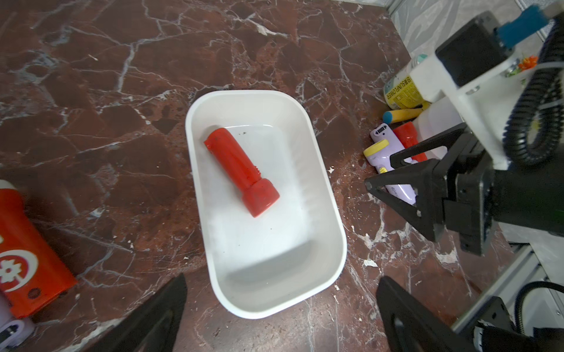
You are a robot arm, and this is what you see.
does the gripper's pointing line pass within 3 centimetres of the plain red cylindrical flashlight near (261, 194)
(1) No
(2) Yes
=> (1) No
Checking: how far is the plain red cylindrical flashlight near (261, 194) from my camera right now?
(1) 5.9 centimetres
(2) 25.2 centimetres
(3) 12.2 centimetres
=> (2) 25.2 centimetres
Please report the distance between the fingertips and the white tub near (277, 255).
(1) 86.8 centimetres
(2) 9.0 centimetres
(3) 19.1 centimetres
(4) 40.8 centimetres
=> (3) 19.1 centimetres
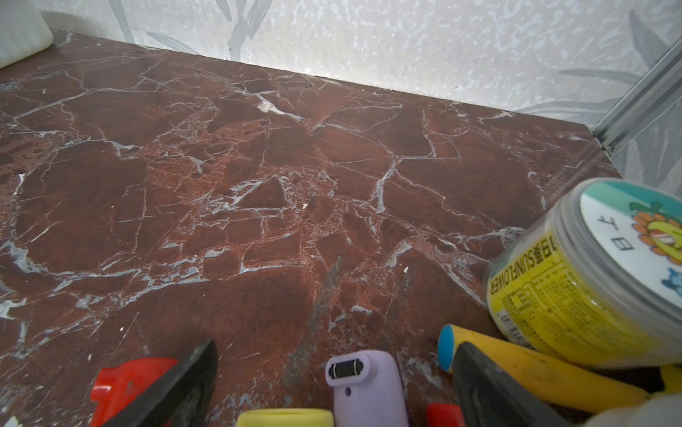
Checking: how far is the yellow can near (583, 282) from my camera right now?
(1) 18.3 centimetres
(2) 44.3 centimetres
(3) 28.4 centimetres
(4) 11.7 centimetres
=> (4) 11.7 centimetres
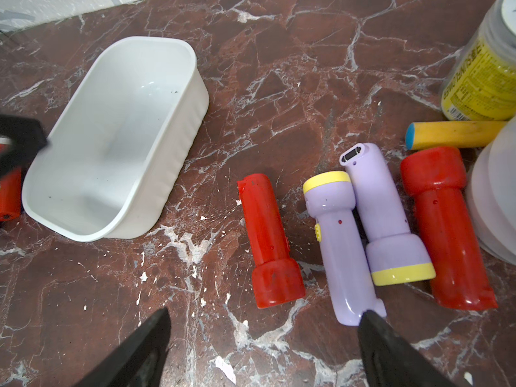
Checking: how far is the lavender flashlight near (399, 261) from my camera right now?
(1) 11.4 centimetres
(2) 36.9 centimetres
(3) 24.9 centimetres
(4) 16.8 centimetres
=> (4) 16.8 centimetres
